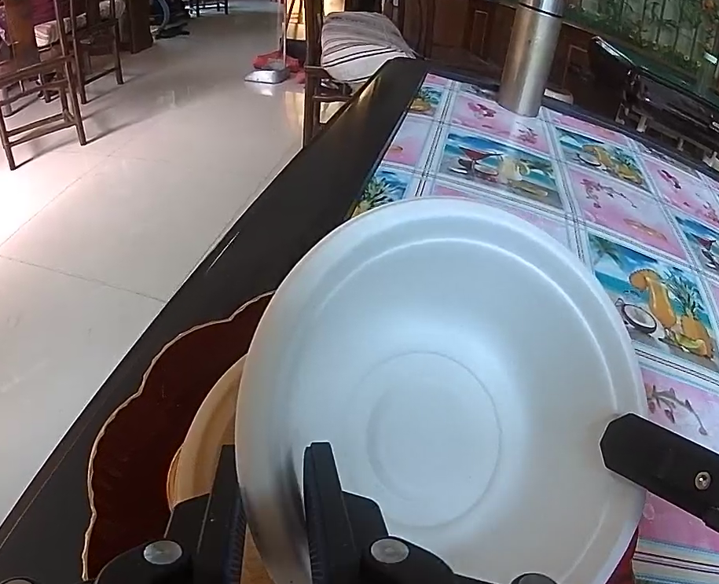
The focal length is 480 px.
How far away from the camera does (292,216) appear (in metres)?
0.345

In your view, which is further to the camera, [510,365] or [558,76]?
[558,76]

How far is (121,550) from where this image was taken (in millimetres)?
124

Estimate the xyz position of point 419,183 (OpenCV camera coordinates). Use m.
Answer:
(0.053, -0.093, 0.409)

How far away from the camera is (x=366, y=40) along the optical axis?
4.745 ft

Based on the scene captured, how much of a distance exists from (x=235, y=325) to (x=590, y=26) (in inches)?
139.14

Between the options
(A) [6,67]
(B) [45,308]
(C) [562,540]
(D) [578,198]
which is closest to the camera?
(C) [562,540]

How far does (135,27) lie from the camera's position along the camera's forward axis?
10.945 ft

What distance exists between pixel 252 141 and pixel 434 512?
7.384 feet

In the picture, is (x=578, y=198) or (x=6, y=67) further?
(x=6, y=67)

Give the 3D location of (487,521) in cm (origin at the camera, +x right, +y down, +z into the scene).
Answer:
(4.5, 7.3, 14.3)

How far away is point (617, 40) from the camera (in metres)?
2.689

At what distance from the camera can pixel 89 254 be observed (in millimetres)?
1427

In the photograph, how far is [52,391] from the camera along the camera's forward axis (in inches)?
39.70

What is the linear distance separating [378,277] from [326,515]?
0.071m

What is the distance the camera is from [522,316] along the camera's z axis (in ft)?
0.509

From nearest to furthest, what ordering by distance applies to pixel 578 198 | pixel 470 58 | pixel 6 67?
pixel 578 198 < pixel 6 67 < pixel 470 58

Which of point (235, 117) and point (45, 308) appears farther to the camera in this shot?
point (235, 117)

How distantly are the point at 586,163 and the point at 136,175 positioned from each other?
180.4 centimetres

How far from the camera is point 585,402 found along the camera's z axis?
14.7 cm

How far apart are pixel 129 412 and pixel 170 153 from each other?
6.990ft

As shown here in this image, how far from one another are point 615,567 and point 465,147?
44.3 centimetres

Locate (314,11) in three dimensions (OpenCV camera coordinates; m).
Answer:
(-0.117, -1.007, 1.529)
